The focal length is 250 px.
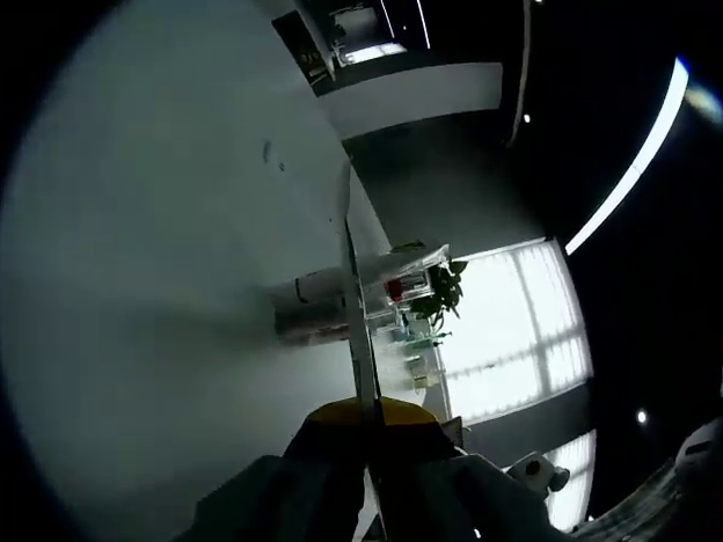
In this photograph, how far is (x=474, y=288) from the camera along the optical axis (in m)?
2.330

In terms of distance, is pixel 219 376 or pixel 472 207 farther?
pixel 472 207

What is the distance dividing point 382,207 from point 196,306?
2793 millimetres

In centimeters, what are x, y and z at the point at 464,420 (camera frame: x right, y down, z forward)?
(102.6, 149.5, 196.4)

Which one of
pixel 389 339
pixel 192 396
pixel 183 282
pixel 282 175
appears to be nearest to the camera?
pixel 192 396

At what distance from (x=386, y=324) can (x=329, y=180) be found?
47.0cm

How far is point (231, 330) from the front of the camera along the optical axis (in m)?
0.180

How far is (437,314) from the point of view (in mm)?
1043

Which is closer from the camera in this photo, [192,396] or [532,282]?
[192,396]

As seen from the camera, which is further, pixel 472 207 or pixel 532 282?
pixel 472 207

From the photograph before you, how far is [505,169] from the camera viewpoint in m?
2.550

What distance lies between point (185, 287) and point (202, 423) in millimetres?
97

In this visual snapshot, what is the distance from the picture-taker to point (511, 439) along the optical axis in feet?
5.583

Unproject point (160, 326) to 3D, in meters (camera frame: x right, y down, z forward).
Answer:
(-0.129, 0.033, 0.114)

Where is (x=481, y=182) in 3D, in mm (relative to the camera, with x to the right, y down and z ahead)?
(1440, -1097, 2583)

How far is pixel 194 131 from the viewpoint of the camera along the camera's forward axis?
16.9 cm

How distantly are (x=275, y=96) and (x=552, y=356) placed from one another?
289.6cm

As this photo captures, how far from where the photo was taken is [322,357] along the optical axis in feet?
1.061

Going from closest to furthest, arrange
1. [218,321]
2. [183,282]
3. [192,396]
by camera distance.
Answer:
[192,396], [183,282], [218,321]

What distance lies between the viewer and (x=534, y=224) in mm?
2283

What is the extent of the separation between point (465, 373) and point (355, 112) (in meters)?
2.900

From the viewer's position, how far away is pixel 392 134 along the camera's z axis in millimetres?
3100

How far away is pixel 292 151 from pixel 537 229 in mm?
2838
